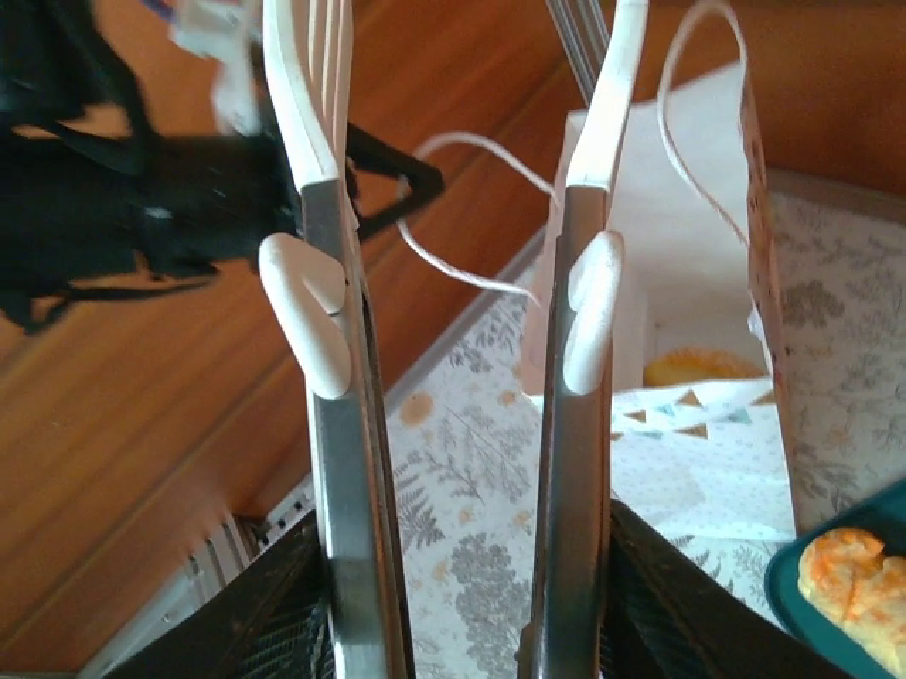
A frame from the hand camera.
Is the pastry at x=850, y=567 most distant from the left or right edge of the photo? left
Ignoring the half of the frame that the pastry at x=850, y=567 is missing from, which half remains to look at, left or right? right
